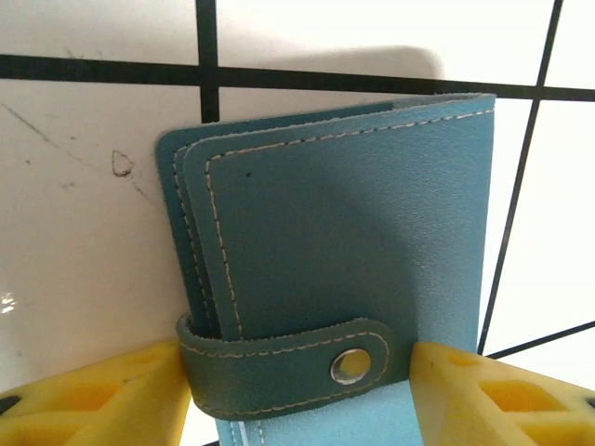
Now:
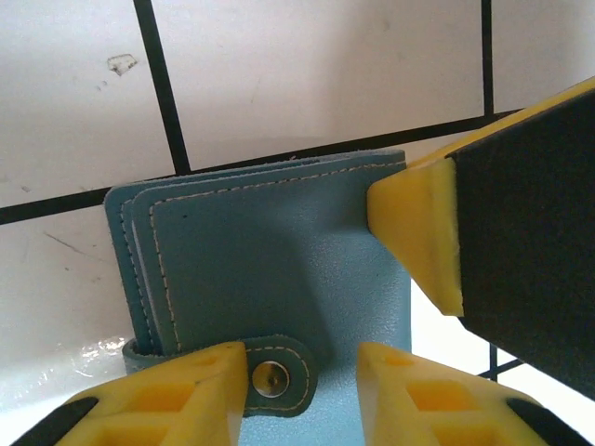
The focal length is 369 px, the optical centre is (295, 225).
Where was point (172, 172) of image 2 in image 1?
[194, 62]
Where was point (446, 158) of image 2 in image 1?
moved
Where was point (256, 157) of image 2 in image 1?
[298, 69]
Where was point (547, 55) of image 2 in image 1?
out of view
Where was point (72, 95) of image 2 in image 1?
out of view
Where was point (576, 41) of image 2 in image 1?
out of view
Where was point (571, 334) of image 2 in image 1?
out of view
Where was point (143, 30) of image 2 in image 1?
out of view
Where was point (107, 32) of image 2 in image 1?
out of view
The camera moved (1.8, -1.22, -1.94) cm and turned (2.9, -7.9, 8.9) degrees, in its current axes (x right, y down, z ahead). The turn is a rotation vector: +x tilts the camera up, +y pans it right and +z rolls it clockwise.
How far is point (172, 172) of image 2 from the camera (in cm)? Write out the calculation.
In image 1: (194, 62)
Lens distortion: small
With the camera's turn undone = (194, 62) rotated by (-2.9, 7.9, -8.9) degrees = (227, 101)
Disparity in y = 101 - 172 = -71 px
Pixels from centre = 101 - 225 = -124 px
Depth = (focal length * move down - pixels from centre * move ahead) / disparity = (369 * (-1.22) - (-124) * (-1.94)) / (-71) = (-450.18 - 240.56) / (-71) = -690.74 / (-71) = 9.7 cm
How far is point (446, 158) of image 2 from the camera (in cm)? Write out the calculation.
In image 1: it moved, so can't triangulate
Depth ≈ 6.7 cm
